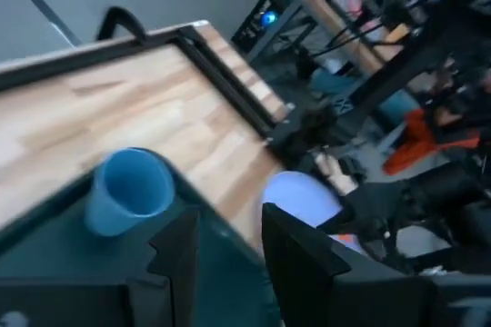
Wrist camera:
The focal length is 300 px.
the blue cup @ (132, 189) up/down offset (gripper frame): Down: 98 millimeters
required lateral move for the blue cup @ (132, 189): Left
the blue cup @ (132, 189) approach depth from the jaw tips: 241 millimeters
